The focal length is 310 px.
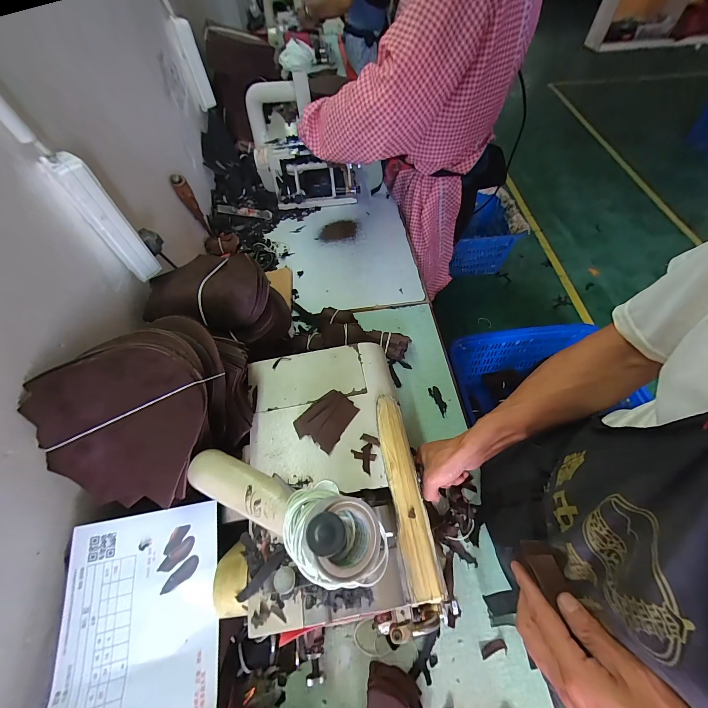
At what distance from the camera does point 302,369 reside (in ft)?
1.617

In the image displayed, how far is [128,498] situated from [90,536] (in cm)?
5.9

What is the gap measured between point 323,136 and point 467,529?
794mm

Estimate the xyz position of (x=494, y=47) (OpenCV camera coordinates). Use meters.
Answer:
(0.255, -0.554, 0.567)

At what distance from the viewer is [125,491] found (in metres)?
0.355

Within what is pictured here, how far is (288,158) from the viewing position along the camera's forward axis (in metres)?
0.860

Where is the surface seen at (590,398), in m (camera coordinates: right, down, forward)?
(0.279, 0.053, 0.369)

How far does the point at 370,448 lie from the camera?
1.370 feet

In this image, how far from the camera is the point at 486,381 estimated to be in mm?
1443

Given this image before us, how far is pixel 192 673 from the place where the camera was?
0.320 metres

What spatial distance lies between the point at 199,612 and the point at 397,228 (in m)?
0.880

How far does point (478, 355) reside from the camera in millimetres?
1308

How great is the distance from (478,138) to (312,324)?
575mm

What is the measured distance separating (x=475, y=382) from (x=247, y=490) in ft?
4.389

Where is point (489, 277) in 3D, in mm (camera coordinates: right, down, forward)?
(774, -439, 1794)

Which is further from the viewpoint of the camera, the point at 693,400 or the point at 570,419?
the point at 570,419

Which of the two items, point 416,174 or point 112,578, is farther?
point 416,174

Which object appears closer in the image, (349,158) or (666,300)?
(666,300)

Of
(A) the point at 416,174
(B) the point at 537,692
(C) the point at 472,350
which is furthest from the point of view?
(C) the point at 472,350

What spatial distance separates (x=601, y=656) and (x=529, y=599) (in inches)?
2.13

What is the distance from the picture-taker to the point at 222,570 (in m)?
0.361

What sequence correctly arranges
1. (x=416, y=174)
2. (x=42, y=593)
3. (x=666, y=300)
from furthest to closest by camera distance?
(x=416, y=174), (x=42, y=593), (x=666, y=300)

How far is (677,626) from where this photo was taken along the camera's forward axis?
0.611ft
